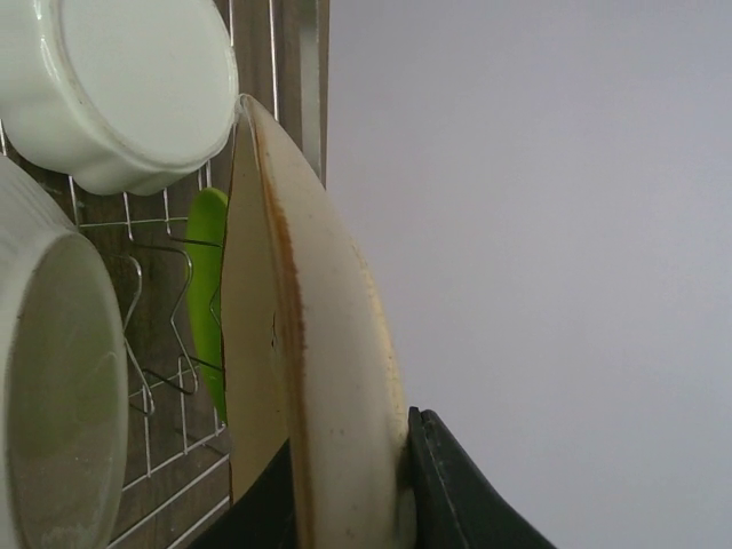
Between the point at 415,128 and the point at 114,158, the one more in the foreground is the point at 114,158.
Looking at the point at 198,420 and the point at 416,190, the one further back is the point at 416,190.
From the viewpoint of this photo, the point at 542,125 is 42 centimeters away.
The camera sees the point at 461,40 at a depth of 45 centimeters.
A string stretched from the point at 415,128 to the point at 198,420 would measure 36 centimeters.
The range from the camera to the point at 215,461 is 39 centimeters.
